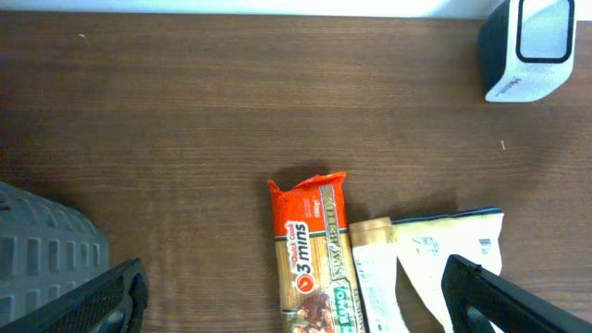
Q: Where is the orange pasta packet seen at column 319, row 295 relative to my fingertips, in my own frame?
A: Right: 24 millimeters, down: 185 millimeters and forward: 151 millimeters.
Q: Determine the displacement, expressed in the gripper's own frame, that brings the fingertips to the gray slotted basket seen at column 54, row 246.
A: Left: 192 millimeters, down: 89 millimeters and forward: 113 millimeters.
